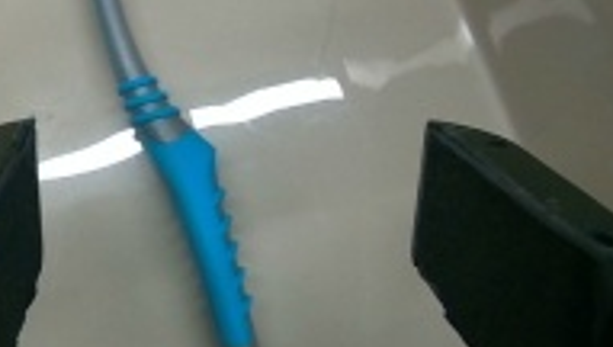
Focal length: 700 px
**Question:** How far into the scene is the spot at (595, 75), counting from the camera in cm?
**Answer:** 12 centimetres

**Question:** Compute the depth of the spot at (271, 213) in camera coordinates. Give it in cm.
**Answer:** 14 centimetres

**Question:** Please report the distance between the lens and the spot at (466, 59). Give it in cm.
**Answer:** 15 centimetres

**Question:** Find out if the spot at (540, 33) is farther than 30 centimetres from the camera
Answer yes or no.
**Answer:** No

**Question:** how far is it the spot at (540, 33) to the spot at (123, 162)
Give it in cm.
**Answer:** 8 centimetres

